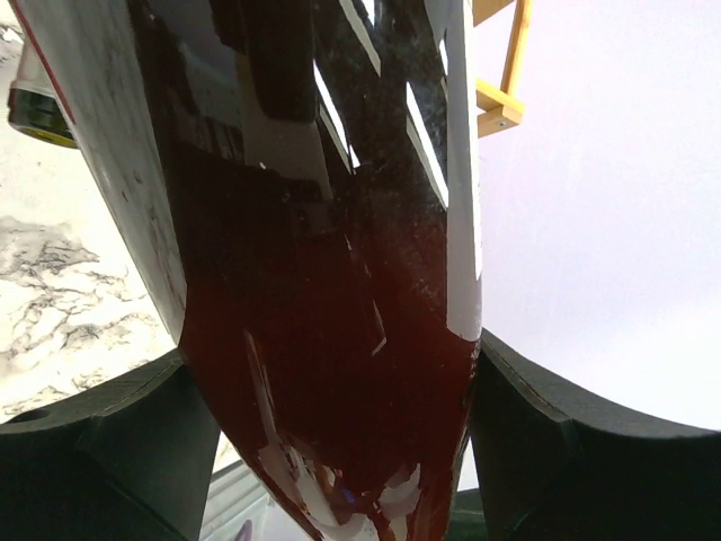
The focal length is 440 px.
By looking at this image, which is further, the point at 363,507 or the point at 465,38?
the point at 363,507

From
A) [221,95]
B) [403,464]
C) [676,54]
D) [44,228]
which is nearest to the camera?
[221,95]

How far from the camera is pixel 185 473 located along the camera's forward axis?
0.344ft

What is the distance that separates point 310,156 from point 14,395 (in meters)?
0.279

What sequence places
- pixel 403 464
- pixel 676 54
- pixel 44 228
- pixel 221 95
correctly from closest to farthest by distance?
1. pixel 221 95
2. pixel 403 464
3. pixel 44 228
4. pixel 676 54

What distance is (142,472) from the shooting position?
0.279 ft

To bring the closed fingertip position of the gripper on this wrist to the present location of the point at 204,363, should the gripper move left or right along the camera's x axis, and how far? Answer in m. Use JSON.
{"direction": "left", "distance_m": 0.028}

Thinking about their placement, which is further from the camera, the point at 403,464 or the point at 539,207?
the point at 539,207

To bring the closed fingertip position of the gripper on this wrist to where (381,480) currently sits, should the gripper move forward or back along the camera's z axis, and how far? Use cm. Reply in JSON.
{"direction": "back", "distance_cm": 4.0}

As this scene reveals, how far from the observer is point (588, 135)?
0.529 meters

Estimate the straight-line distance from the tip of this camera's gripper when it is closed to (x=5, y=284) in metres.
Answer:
0.207

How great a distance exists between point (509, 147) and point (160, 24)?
1.798ft

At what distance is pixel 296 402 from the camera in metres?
0.096

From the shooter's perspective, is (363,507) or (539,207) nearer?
(363,507)

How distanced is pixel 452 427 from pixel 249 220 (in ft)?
0.233

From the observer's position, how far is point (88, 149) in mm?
79

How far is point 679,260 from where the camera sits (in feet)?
1.646

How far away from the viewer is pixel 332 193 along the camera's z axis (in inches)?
2.97

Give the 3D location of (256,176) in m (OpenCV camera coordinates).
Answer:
(-0.018, -0.017, 0.073)

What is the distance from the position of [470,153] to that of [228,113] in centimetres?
4.3

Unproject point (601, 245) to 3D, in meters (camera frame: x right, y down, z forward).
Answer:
(0.282, -0.037, 0.523)

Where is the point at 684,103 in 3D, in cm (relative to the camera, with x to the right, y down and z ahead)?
(36.9, -19.9, 50.3)

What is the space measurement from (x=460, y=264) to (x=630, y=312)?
51.7 centimetres

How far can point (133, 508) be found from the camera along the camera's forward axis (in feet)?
0.268

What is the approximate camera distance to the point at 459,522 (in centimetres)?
19.1

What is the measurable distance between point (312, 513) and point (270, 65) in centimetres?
10.6

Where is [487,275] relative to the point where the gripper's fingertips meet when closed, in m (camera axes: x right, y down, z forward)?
(0.161, -0.019, 0.404)
